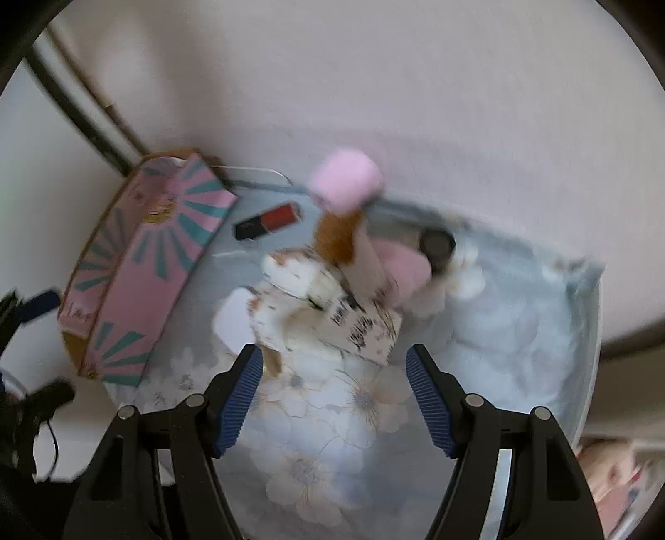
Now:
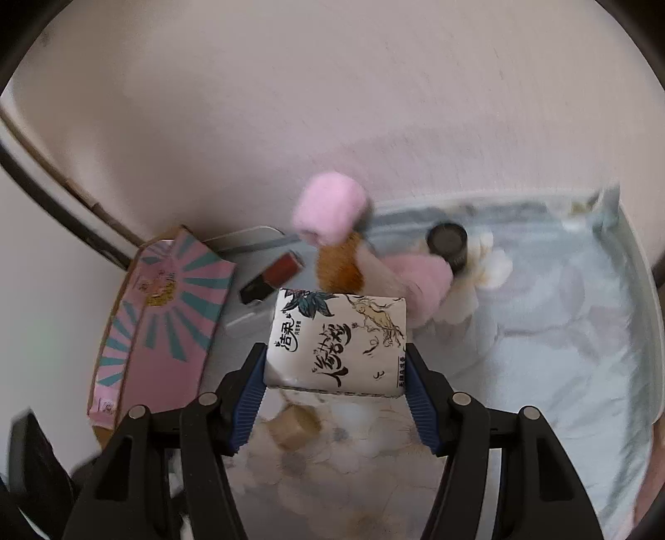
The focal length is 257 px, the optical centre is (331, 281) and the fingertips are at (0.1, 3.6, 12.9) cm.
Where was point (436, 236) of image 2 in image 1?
[429, 238]
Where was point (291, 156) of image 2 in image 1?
[324, 122]
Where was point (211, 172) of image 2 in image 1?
[242, 108]
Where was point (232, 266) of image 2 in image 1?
[232, 198]
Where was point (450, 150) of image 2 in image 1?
[470, 173]
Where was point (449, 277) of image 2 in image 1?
[427, 275]
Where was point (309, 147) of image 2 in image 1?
[344, 120]
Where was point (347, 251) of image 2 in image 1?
[349, 227]
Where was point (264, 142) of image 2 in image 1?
[304, 100]
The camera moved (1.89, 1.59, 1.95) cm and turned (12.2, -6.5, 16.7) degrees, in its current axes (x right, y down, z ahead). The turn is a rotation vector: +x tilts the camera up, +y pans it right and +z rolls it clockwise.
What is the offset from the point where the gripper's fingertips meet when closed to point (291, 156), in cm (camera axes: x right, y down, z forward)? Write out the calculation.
Match in image 1: (324, 122)
Lens distortion: too large to triangulate
Estimated depth ≈ 20.3 cm
Right of the camera ≈ -3.5 cm
Down from the camera ≈ -10.9 cm
Offset = (right, down, depth) − fingertips = (-3.5, -10.9, 20.3) − (0.1, 3.6, 12.9) = (-3.6, -14.5, 7.4) cm
Between the fingers? no
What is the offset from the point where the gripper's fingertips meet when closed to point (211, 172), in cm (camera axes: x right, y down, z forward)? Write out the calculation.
Match in image 1: (242, 108)
Lens distortion: too large to triangulate
Estimated depth ≈ 22.9 cm
Right of the camera ≈ -12.6 cm
Down from the camera ≈ -11.5 cm
Offset = (right, down, depth) − fingertips = (-12.6, -11.5, 22.9) − (0.1, 3.6, 12.9) = (-12.7, -15.1, 10.0) cm
Between the fingers? no
